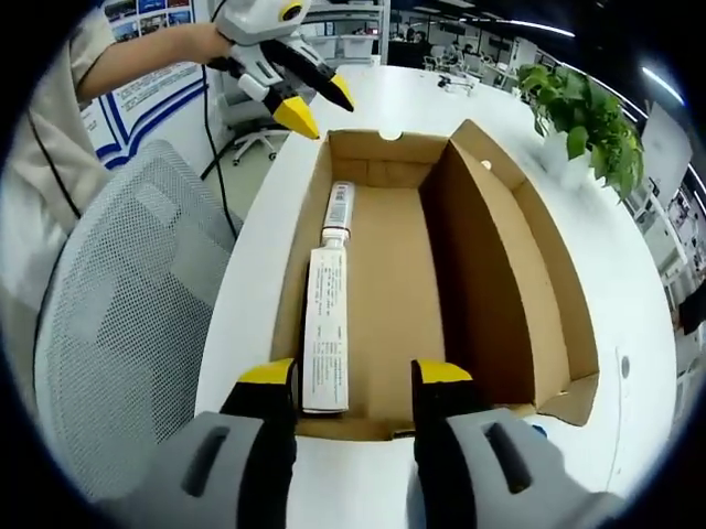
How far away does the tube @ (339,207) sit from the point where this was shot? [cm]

25 centimetres

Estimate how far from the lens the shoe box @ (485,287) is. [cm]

17 centimetres

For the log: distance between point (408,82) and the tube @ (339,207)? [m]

0.91 metres

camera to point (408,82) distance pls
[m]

0.76 metres

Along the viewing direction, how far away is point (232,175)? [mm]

1618 millimetres

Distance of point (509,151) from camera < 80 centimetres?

yes

